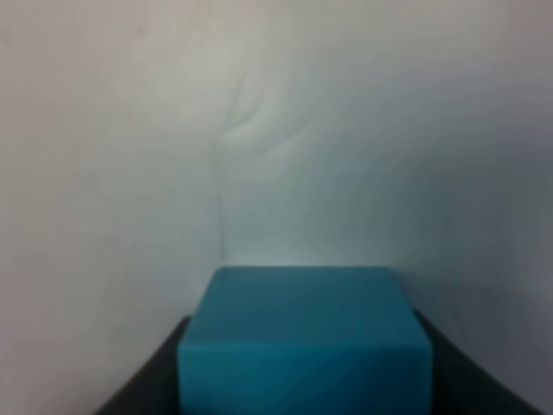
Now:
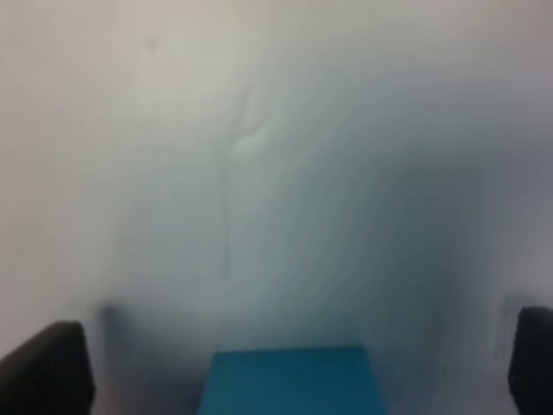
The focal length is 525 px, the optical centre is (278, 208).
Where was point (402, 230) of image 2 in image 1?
[446, 207]
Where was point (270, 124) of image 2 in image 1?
[286, 87]
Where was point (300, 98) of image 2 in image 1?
[320, 54]
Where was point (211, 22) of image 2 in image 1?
out of view
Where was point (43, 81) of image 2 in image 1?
[33, 49]
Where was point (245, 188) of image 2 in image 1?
[261, 163]
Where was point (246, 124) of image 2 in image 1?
[259, 88]
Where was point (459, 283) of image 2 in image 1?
[516, 268]
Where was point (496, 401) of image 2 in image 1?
out of view
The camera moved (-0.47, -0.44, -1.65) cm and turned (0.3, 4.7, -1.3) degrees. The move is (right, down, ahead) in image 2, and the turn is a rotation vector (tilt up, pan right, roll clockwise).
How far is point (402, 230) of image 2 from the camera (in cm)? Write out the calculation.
Match in image 1: (446, 207)
Lens distortion: small
With the camera's turn undone = (446, 207) rotated by (-0.3, -4.7, 1.3) degrees = (400, 213)
Shift in y = 213 - 230 = -17 px
Pixels from centre = 213 - 208 = 5 px
Depth = (focal length * move down - pixels from centre * move ahead) / shift = (525 * (-0.44) - 5 * (-1.65)) / (-17) = (-231 - (-8.25)) / (-17) = -222.75 / (-17) = 13.1 cm
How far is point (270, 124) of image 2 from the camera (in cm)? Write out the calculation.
Match in image 1: (286, 87)
Lens distortion: small
With the camera's turn undone = (286, 87) rotated by (-0.3, -4.7, 1.3) degrees = (246, 89)
Shift in y = 89 - 124 = -35 px
Pixels from centre = 89 - 208 = -119 px
Depth = (focal length * move down - pixels from centre * move ahead) / shift = (525 * (-0.44) - (-119) * (-1.65)) / (-35) = (-231 - 196.35) / (-35) = -427.35 / (-35) = 12.2 cm
